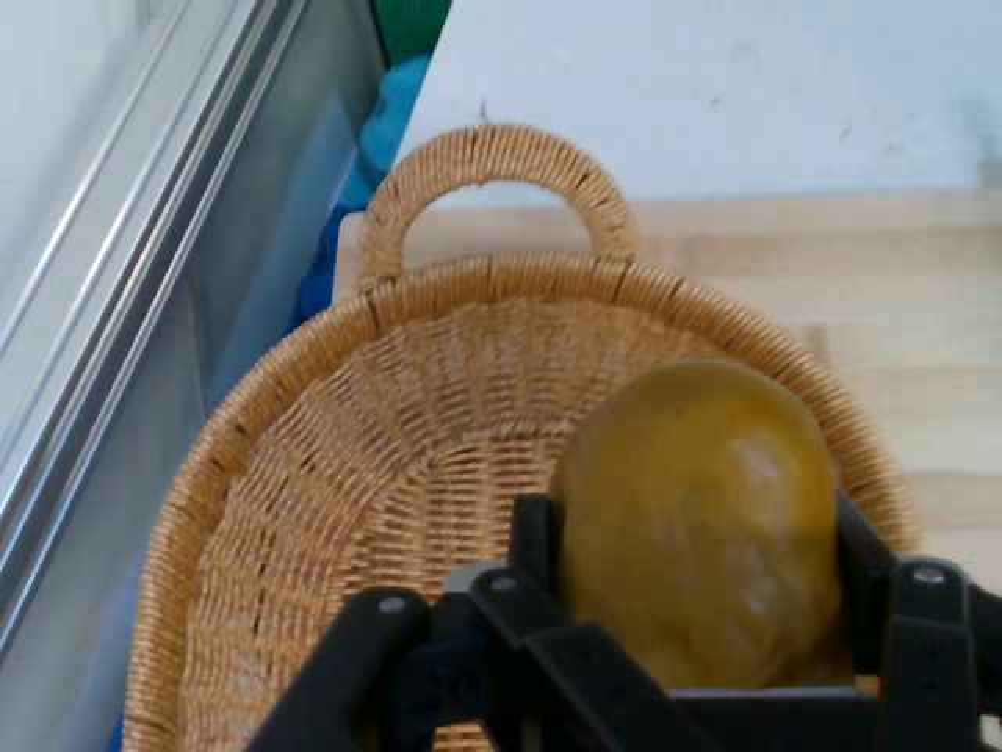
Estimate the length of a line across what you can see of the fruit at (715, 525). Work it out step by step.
Actual size ≈ 4.7 cm
Opposite edges: (559, 536), (837, 518)
Apparent size = √((837 - 559)² + (536 - 518)²) = 279 px
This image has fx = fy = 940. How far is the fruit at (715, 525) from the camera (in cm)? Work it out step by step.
Depth = focal length · actual size / apparent size = 940 · 4.7 / 279 = 15.8 cm
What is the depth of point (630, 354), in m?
0.394
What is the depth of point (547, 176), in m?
0.338
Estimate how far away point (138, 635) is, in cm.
31.8
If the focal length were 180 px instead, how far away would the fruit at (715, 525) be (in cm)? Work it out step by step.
Depth = focal length · actual size / apparent size = 180 · 4.7 / 279 = 3.0 cm
